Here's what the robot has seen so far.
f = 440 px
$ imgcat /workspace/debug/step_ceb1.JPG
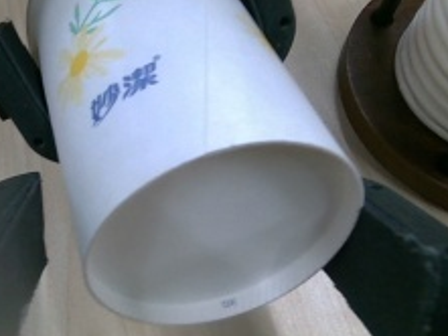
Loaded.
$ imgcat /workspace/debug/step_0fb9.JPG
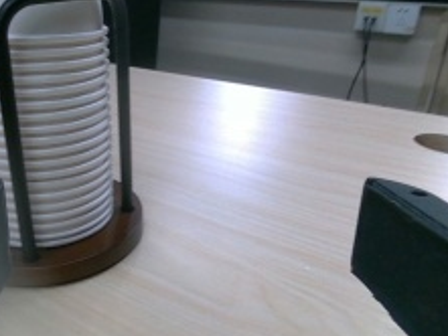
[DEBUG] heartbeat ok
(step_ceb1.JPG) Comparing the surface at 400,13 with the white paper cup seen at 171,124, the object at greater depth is the surface at 400,13.
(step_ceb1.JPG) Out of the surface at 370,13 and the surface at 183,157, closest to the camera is the surface at 183,157.
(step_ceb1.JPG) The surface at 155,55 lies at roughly 3.1 inches from the camera.
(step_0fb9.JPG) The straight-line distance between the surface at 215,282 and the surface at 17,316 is 3.6 inches.
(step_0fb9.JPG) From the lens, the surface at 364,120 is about 17.9 inches away.
